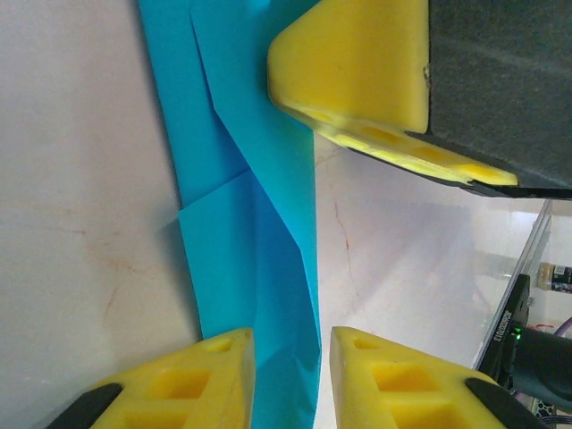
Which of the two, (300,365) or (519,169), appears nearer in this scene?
(519,169)

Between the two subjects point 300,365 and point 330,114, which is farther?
point 300,365

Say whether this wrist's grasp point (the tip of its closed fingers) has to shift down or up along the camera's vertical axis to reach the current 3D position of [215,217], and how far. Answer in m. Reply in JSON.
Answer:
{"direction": "up", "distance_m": 0.034}

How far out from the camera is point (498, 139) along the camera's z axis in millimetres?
63

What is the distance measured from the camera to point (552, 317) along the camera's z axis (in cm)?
60.9

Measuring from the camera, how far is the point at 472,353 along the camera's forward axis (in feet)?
0.947

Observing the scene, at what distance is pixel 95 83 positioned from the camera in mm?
63

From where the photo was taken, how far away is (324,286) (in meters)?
0.123

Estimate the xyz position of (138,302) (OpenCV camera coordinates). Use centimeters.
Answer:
(-3.1, 1.9, 7.4)

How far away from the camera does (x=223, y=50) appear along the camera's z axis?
79 millimetres

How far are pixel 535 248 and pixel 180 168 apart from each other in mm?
533

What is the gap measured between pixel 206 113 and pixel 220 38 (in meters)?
0.017

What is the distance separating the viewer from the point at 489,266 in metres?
0.293

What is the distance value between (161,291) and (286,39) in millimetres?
62

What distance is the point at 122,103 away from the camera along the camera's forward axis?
0.067 m

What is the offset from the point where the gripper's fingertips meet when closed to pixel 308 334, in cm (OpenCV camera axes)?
(0.5, 0.2, 1.5)

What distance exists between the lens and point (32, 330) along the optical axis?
6.1 cm

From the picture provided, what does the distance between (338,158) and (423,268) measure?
0.099 meters

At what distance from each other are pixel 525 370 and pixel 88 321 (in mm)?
384

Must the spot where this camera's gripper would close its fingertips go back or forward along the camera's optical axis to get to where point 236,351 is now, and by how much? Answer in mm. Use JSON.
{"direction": "back", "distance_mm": 17}

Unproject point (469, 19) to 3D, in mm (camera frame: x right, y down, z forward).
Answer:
(32, -34, 60)

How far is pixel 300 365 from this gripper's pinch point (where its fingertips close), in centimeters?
2.0

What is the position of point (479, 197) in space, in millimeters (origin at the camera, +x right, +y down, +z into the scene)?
(138, -11, 250)

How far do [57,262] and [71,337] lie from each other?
0.58 inches

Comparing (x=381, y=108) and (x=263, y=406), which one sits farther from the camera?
(x=263, y=406)
